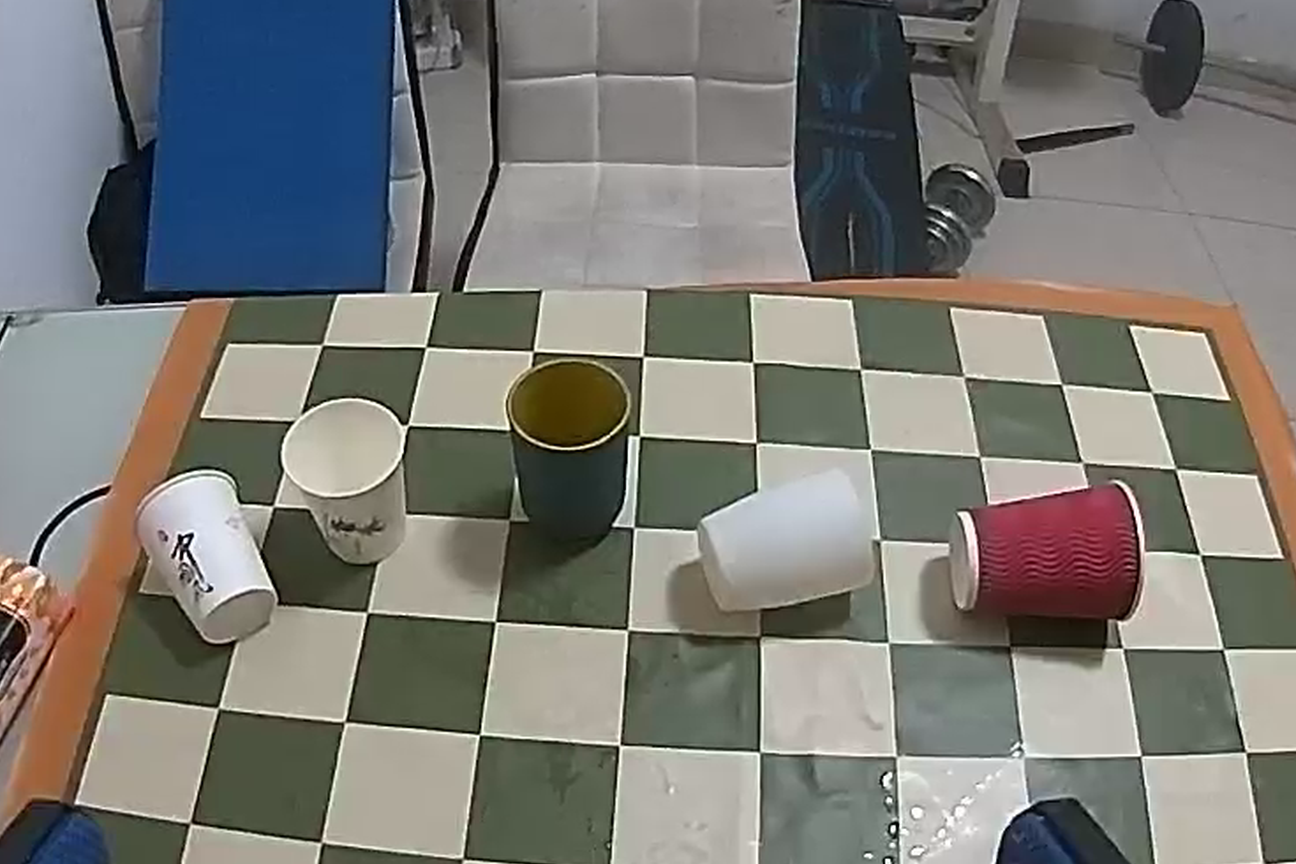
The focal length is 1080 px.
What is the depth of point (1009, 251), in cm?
196.4
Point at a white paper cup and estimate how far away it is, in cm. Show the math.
Position in the image: (348, 480)
Endpoints: (342, 399), (342, 561)
Span in the image = 561 - 399 = 162 px
True span ≈ 10.2 cm
Depth = focal length · true span / span in the image = 1080 · 10.2 / 162 = 68.0 cm
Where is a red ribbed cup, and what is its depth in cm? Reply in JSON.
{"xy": [1048, 551], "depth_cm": 59.1}
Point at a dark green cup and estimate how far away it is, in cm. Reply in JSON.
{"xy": [572, 450], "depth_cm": 60.7}
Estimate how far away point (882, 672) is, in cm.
62.5
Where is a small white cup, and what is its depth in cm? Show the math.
Position in the image: (207, 556)
Endpoints: (171, 478), (236, 638)
Span in the image = √((236 - 171)² + (638 - 478)²) = 173 px
True span ≈ 10.6 cm
Depth = focal length · true span / span in the image = 1080 · 10.6 / 173 = 66.2 cm
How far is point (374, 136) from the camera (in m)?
1.205
